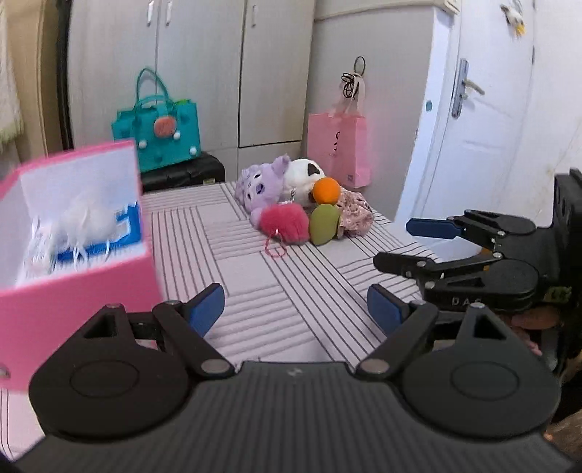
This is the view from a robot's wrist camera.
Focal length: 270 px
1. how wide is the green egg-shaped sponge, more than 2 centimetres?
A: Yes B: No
A: Yes
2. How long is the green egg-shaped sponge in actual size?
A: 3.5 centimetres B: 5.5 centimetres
B: 5.5 centimetres
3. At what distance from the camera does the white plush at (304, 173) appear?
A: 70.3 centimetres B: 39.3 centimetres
B: 39.3 centimetres
